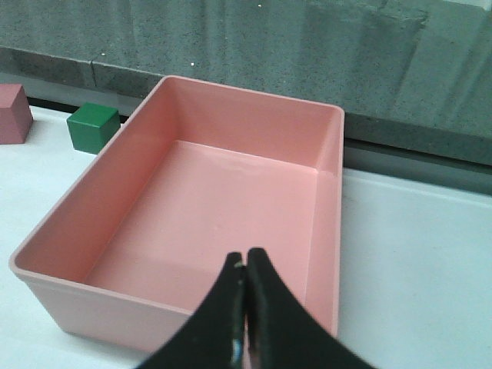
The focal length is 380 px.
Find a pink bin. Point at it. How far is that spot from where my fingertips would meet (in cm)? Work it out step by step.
Where the fingertips would meet: at (251, 278), depth ≈ 11.7 cm
Pink bin: at (100, 310), depth ≈ 28.1 cm
Ahead = object depth - fingertip depth = 28.1 - 11.7 = 16.4 cm
Right of the fingertips ≈ -11.1 cm
Down from the fingertips ≈ 6.8 cm
Total distance = √(ahead² + right² + down²) = √(16.4² + (-11.1)² + 6.8²) = 20.9 cm
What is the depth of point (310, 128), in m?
0.494
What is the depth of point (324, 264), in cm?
33.5
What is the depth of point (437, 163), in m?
0.507
